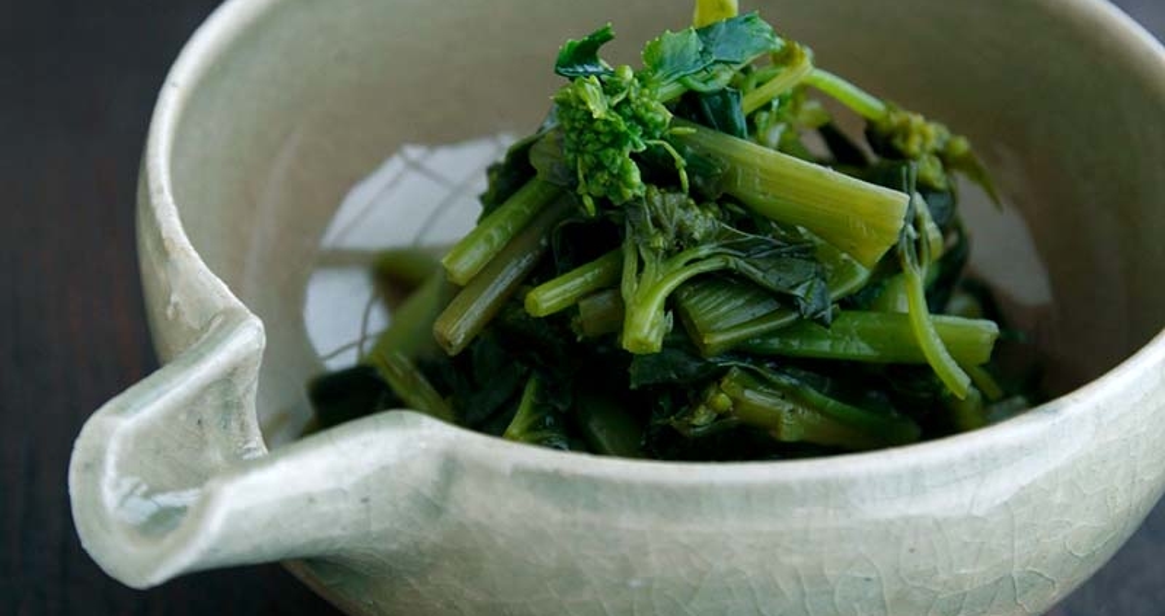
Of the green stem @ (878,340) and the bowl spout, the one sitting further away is the green stem.
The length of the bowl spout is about 48 mm.
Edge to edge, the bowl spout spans 33 mm.
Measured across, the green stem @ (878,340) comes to 8 mm.
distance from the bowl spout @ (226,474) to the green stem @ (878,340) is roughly 118 mm
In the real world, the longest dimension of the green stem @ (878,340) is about 41 mm.
